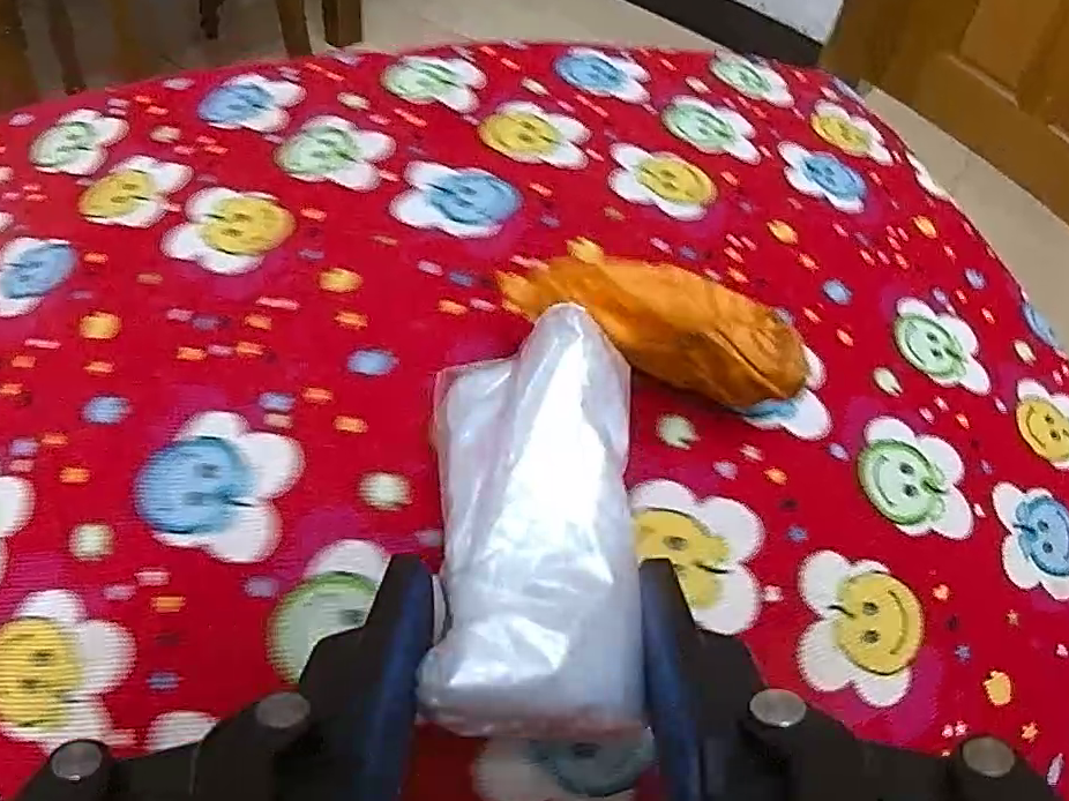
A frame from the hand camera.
Edge to edge, the white plastic wrapper located at (538, 653) spans 29 mm.
Weighing the white plastic wrapper located at (538, 653) against the orange wrapper located at (679, 326) for camera distance, the nearer is the white plastic wrapper.
The estimated distance from the orange wrapper located at (679, 326) to the white plastic wrapper located at (538, 653) is 81 mm.
